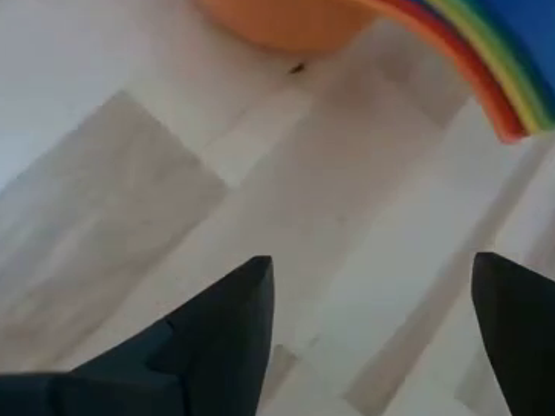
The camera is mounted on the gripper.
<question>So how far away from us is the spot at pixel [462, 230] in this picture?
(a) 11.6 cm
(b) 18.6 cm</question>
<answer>b</answer>
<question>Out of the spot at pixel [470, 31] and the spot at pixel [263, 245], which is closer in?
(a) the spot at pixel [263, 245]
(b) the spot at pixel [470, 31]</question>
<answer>b</answer>
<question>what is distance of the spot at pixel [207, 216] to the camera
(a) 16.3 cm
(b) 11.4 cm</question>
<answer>a</answer>
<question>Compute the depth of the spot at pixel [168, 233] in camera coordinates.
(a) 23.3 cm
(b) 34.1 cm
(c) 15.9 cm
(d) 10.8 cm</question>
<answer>c</answer>
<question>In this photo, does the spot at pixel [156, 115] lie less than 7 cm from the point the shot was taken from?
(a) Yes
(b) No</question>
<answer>b</answer>
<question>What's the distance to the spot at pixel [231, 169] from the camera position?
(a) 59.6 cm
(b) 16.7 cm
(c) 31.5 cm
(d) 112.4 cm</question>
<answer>b</answer>
